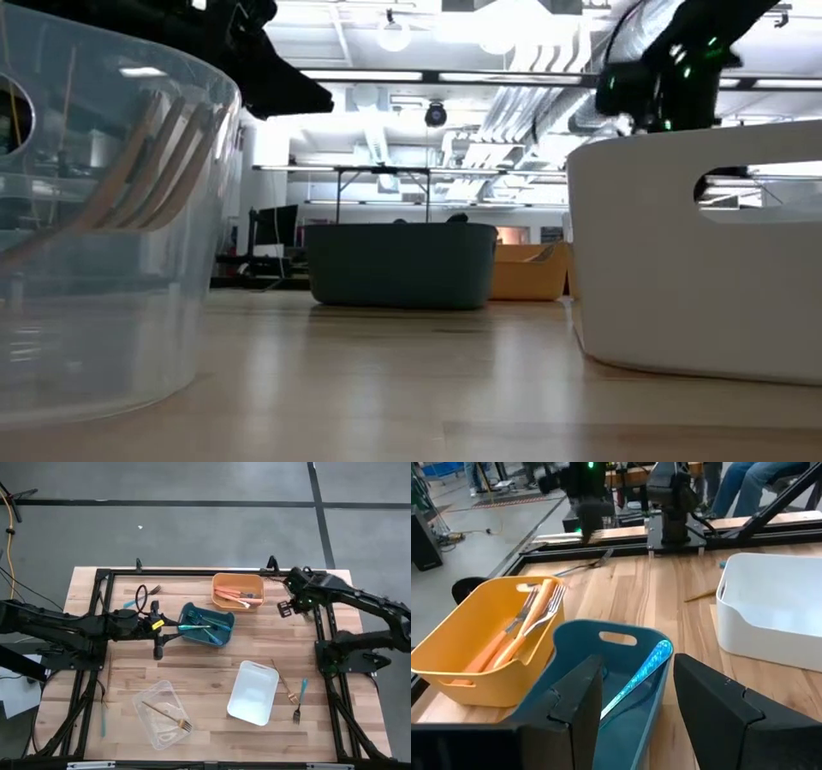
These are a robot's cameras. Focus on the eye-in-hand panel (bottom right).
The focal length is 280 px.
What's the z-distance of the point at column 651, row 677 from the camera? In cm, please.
Close to 28.3 cm.
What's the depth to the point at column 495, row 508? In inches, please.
The point at column 495, row 508 sits about 181.6 in away.
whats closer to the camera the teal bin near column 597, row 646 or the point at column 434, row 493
Pretty sure it's the teal bin near column 597, row 646.
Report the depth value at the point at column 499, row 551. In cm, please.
311.4 cm from the camera.
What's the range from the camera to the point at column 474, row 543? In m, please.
3.451 m.
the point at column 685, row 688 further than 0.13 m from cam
no
